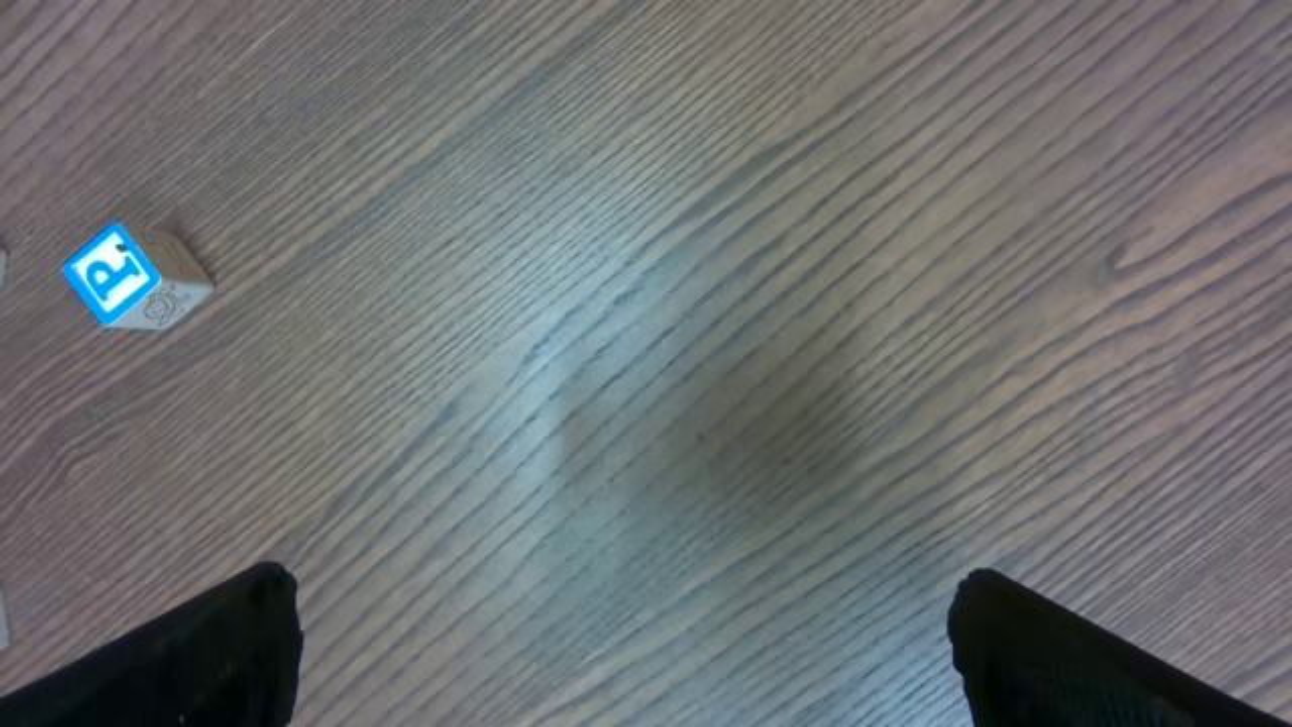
Set the gripper width for the blue-faced cube: how wide is it? 0.042 m
